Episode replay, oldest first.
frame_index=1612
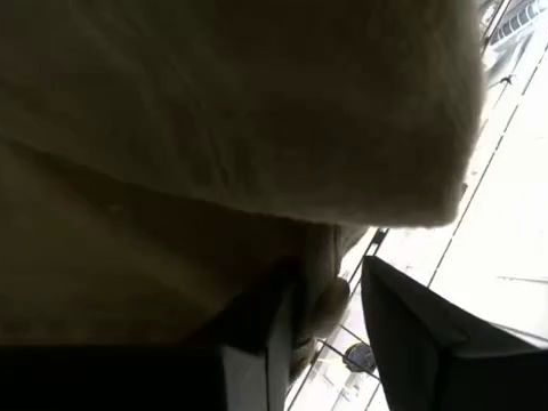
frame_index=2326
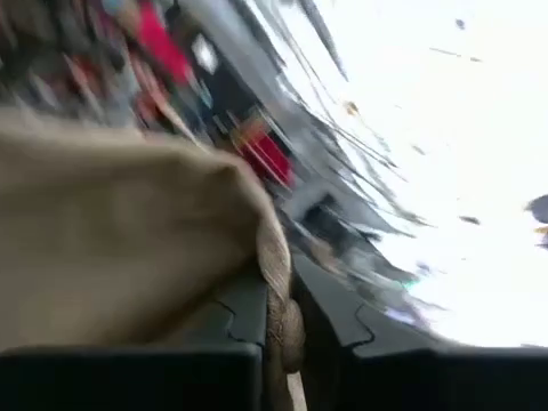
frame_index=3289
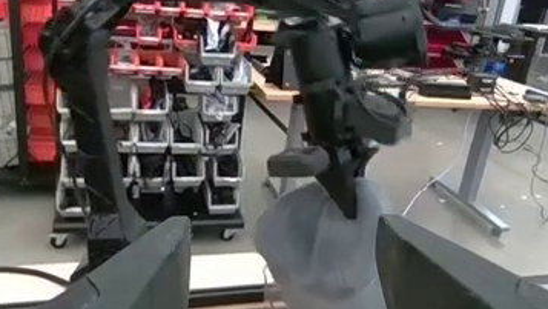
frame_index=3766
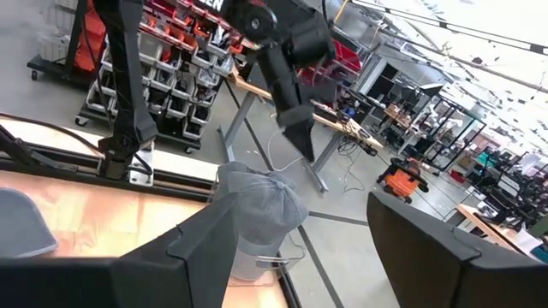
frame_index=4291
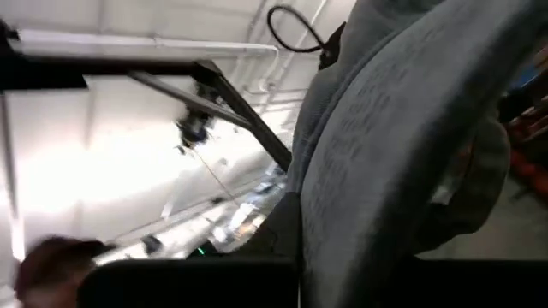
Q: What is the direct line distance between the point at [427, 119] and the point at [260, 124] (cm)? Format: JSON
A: {"value_cm": 63.5}
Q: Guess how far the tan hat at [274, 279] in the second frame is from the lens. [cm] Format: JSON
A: {"value_cm": 8.9}
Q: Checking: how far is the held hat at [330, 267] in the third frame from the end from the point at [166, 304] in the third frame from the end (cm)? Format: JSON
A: {"value_cm": 49.4}
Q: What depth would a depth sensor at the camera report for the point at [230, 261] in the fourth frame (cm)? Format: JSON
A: {"value_cm": 9.1}
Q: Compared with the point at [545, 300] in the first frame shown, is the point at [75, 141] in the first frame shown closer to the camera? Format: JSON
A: {"value": true}
